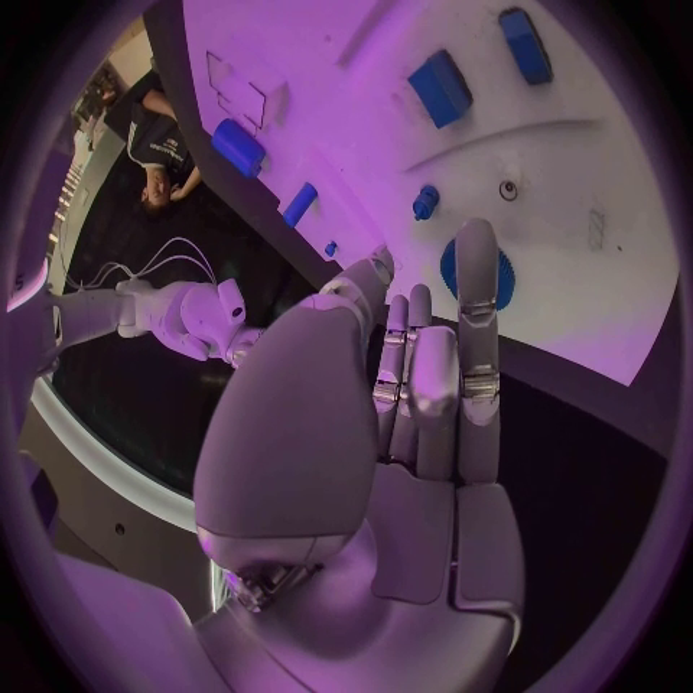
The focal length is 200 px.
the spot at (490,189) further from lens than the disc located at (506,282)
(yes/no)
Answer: no
